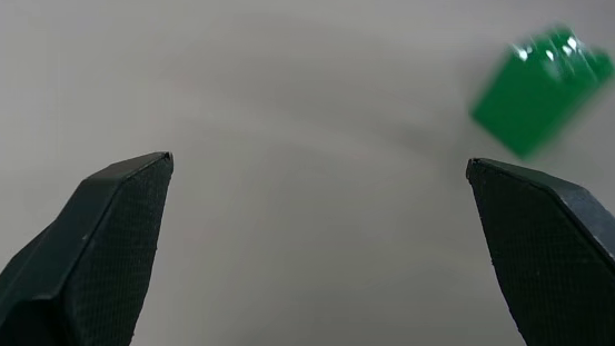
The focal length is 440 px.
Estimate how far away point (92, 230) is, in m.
0.06
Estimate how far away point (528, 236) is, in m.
0.08
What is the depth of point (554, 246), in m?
0.07
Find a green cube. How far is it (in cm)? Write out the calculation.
Location: (541, 91)
Opposite edges: (492, 133), (581, 42)
Size in pixels = sqrt((581 - 492)^2 + (133 - 42)^2) = 127 px
Actual size ≈ 5.0 cm
Distance from the camera = focal length * actual size / size in pixels = 440 * 5.0 / 127 = 17.3 cm
